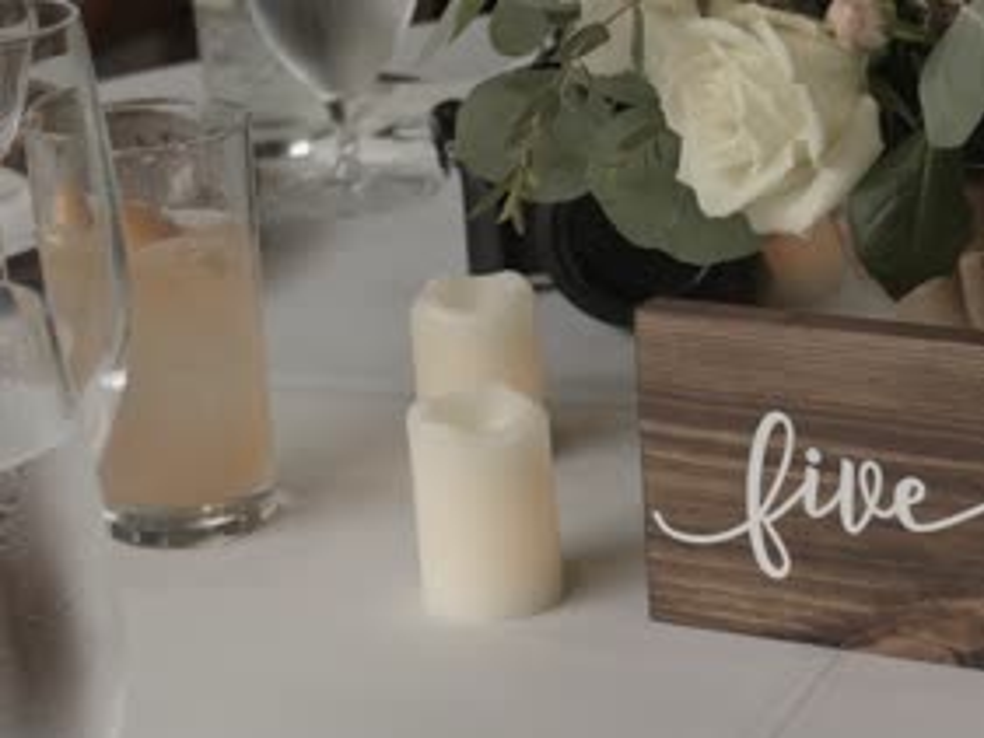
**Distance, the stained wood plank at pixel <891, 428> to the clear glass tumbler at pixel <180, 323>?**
0.28 m

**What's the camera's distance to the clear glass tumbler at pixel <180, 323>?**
1.52 m

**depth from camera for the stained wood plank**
1.39 m

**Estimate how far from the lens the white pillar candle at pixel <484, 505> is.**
1.44 m

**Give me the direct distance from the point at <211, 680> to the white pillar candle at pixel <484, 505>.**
0.11 m

